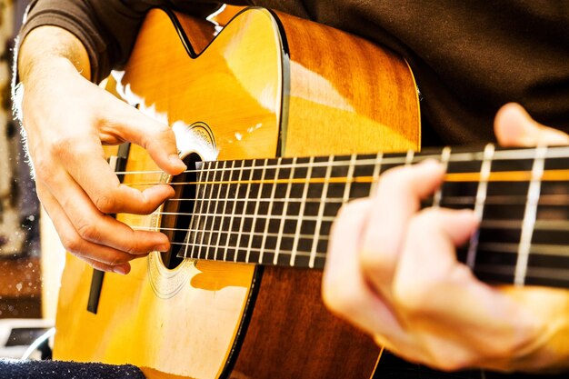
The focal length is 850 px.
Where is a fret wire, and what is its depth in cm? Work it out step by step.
Position in the image: (530, 215)
Endpoints: (517, 284), (541, 146)
Size in pixels = sqrt((541 - 517)^2 + (284 - 146)^2) = 140 px
Physical size ≈ 5.8 cm
Depth = focal length * physical size / size in pixels = 850 * 5.8 / 140 = 35.2 cm
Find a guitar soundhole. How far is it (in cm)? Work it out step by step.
Position in the image: (179, 212)
Endpoints: (169, 268), (191, 154)
Size in pixels = sqrt((191 - 169)^2 + (268 - 154)^2) = 116 px
Physical size ≈ 7.4 cm
Depth = focal length * physical size / size in pixels = 850 * 7.4 / 116 = 54.2 cm
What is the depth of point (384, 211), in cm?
36.1
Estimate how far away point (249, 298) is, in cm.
46.5
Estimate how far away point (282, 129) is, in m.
0.47
